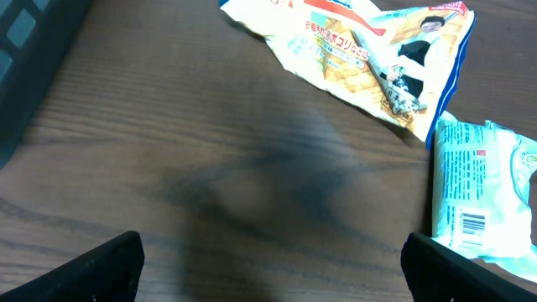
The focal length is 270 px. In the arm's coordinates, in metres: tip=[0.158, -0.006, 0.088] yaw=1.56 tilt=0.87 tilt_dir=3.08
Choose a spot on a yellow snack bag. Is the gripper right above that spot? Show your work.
Yellow snack bag: at (368, 42)
Going straight down, the gripper lands at: (259, 259)
Offset right in the image ≈ 0.080 m
Offset up in the image ≈ 0.157 m
Image right, in the arm's axes = (cos(yaw), sin(yaw)) = (cos(1.56), sin(1.56)) = (0.011, 1.000)
Image up, in the arm's axes = (-sin(yaw), cos(yaw)) = (-1.000, 0.011)
Move = offset right × image right + offset up × image up = 0.080 × (0.011, 1.000) + 0.157 × (-1.000, 0.011) = (-0.156, 0.082) m
Goal = tip + move = (0.158, -0.006) + (-0.156, 0.082) = (0.002, 0.076) m
Length of the move = √((-0.156)² + 0.082²) = 0.176 m
Lined up (within 0.02 m)? 0.176 ≥ 0.02, so no
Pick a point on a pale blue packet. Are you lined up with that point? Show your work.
Pale blue packet: at (478, 201)
Going straight down, the gripper lands at: (259, 259)
Offset right in the image ≈ 0.145 m
Offset up in the image ≈ 0.036 m
Image right, in the arm's axes = (cos(yaw), sin(yaw)) = (cos(1.56), sin(1.56)) = (0.011, 1.000)
Image up, in the arm's axes = (-sin(yaw), cos(yaw)) = (-1.000, 0.011)
Move = offset right × image right + offset up × image up = 0.145 × (0.011, 1.000) + 0.036 × (-1.000, 0.011) = (-0.034, 0.145) m
Goal = tip + move = (0.158, -0.006) + (-0.034, 0.145) = (0.124, 0.139) m
Length of the move = √((-0.034)² + 0.145²) = 0.149 m
Lined up (within 0.02 m)? 0.149 ≥ 0.02, so no
